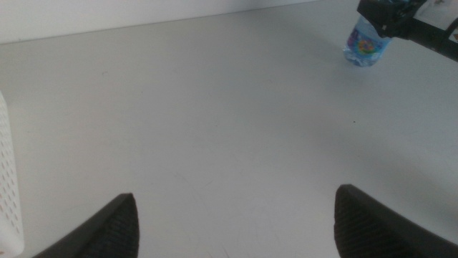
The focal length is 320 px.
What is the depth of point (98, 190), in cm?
39.2
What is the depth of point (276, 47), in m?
0.635
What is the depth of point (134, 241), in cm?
11.3
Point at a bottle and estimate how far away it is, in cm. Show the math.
Location: (366, 44)
Endpoints: (350, 35), (382, 55)
Size in pixels = √((382 - 350)² + (55 - 35)²) = 38 px
Physical size ≈ 6.5 cm
Depth = focal length · physical size / size in pixels = 320 · 6.5 / 38 = 54.7 cm
